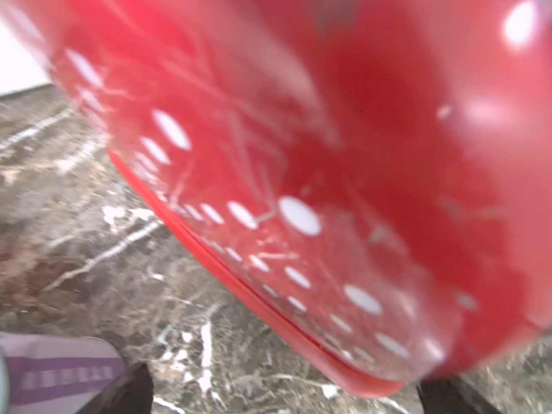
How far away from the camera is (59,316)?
0.203 meters

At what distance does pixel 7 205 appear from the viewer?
252mm

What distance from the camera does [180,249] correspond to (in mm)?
217

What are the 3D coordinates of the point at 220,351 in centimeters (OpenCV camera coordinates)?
(-3.7, 9.0, 18.1)

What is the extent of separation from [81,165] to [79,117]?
6.1 centimetres

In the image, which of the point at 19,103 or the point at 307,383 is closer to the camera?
the point at 307,383

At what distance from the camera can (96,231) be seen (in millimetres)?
232

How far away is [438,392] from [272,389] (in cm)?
11.5

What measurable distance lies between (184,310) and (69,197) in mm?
150

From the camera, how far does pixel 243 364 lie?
0.176 m

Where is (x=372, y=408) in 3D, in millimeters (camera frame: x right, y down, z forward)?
(58, 113, 158)

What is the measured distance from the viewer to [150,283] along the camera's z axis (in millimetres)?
207

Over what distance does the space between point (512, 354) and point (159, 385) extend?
224mm

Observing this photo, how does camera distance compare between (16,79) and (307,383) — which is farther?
(16,79)

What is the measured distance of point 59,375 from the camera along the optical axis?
13.6 cm

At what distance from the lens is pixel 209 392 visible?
171 millimetres

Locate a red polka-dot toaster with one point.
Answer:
(362,145)
